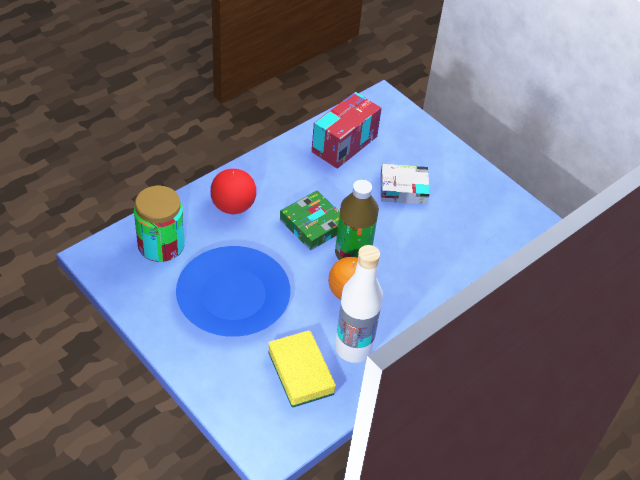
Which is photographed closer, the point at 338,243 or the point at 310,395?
the point at 310,395

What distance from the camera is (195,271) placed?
5.296 feet

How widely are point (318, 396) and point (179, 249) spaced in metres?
0.35

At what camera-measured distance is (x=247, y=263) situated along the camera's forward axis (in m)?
1.64

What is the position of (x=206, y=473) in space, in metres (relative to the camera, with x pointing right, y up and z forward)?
(-0.276, -0.567, 2.392)

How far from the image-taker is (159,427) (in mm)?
2464

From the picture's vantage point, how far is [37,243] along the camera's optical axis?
9.254 ft

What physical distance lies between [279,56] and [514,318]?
2.37 meters

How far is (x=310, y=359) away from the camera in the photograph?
4.916 feet

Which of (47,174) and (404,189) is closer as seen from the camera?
(404,189)

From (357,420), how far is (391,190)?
80.2 cm

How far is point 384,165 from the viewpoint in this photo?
1.78m

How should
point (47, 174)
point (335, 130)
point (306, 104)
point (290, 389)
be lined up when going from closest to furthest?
point (290, 389) < point (335, 130) < point (47, 174) < point (306, 104)

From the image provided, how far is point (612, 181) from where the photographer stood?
6.044 ft

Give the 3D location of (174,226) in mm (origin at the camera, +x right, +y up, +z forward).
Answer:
(-234, 22, 1580)

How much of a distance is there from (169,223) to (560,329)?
0.65 metres

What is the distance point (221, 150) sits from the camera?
3.11 metres

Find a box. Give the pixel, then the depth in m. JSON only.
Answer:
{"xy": [311, 219], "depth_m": 1.685}

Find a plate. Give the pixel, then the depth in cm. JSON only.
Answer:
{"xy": [233, 291], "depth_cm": 160.2}
